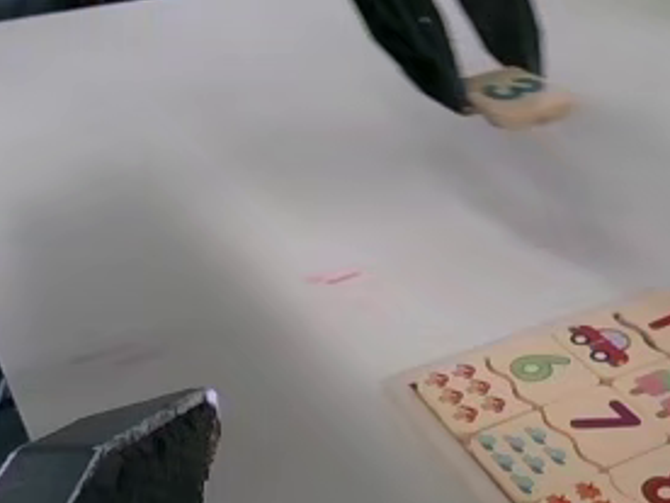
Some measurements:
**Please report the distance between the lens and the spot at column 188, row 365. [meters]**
Approximately 0.358 m.

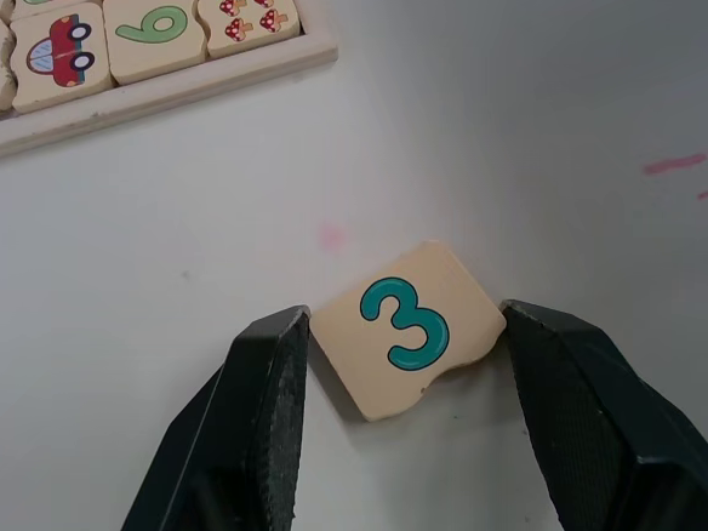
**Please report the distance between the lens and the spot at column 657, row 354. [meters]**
Approximately 0.096 m.

